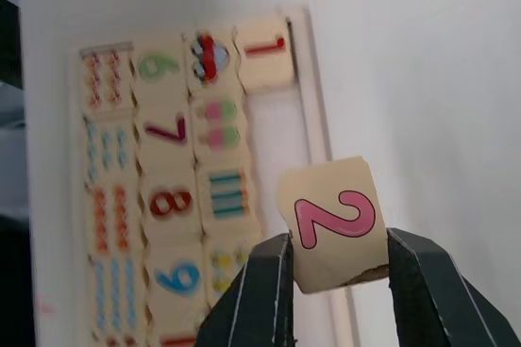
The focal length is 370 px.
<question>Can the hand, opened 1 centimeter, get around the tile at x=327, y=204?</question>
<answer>no</answer>
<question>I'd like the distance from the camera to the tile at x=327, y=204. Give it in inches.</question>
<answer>3.9</answer>
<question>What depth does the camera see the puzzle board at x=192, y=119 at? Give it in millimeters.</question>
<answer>183</answer>
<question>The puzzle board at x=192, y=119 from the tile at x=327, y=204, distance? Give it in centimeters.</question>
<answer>11.3</answer>
